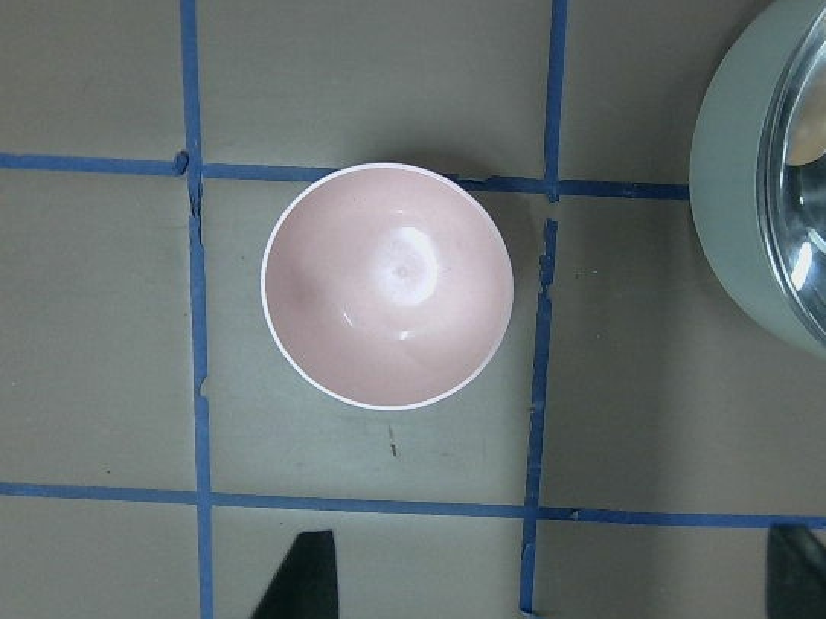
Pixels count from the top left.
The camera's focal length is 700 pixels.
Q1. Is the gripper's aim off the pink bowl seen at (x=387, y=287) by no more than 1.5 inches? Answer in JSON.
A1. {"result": false}

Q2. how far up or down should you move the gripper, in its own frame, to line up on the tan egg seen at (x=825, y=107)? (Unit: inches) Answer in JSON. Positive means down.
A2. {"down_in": -5.4}

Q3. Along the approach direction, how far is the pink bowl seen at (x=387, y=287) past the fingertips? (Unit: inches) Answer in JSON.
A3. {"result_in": 12.6}

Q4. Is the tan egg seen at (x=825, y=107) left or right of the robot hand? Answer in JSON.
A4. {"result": "right"}

